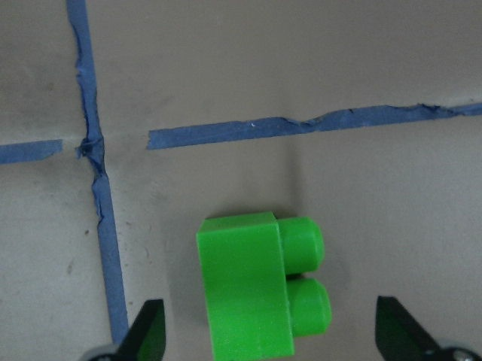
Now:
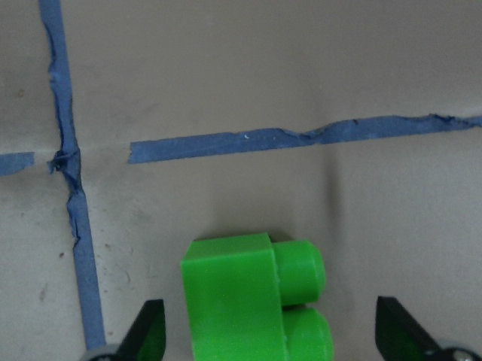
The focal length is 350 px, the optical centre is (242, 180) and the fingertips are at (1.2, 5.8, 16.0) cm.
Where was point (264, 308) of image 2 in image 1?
[269, 275]
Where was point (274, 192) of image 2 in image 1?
[278, 175]
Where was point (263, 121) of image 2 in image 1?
[268, 111]
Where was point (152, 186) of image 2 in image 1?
[168, 169]
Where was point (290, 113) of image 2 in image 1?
[292, 104]
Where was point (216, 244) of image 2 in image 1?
[226, 221]
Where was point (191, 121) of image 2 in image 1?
[203, 111]
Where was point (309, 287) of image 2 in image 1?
[310, 258]
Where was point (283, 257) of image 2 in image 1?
[287, 231]
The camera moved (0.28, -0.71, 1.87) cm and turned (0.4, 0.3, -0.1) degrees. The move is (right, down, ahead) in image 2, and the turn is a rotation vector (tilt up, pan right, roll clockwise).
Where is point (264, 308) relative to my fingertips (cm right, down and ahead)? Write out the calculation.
Match in image 1: (269, 275)
Lens distortion: small
Without the rotation = (269, 275) rotated by (-0.4, -0.3, 0.1) degrees = (267, 278)
Shift in y = 278 - 308 = -30 px
Pixels from centre = 278 - 180 = 98 px
Depth = (focal length × move down - pixels from centre × move ahead) / shift = (350 × (-0.71) - 98 × 1.87) / (-30) = (-248.5 - 183.26) / (-30) = -431.76 / (-30) = 14.4 cm
Right of the camera = (x - centre x) × depth / focal length = (264 - 242) × 14.4 / 350 = 0.9 cm
Down from the camera = (y - centre y) × depth / focal length = (308 - 180) × 14.4 / 350 = 5.3 cm
From the fingertips = (right, down, depth) - fingertips = (0.9, 5.3, 14.4) - (1.2, 5.8, 16.0) = (-0.3, -0.5, -1.6) cm
Between the fingers? yes
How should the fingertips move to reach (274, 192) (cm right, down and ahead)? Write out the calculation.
Match in image 1: (278, 175)
Lens distortion: small
Without the rotation = (278, 175) rotated by (-0.4, -0.3, 0.1) degrees = (276, 178)
Shift in y = 178 - 192 = -14 px
Pixels from centre = 178 - 180 = -2 px
Depth = (focal length × move down - pixels from centre × move ahead) / shift = (350 × (-0.71) - (-2) × 1.87) / (-14) = (-248.5 - (-3.74)) / (-14) = -244.76 / (-14) = 17.5 cm
Right of the camera = (x - centre x) × depth / focal length = (274 - 242) × 17.5 / 350 = 1.6 cm
Down from the camera = (y - centre y) × depth / focal length = (192 - 180) × 17.5 / 350 = 0.6 cm
From the fingertips = (right, down, depth) - fingertips = (1.6, 0.6, 17.5) - (1.2, 5.8, 16.0) = (0.4, -5.2, 1.5) cm
Between the fingers? no
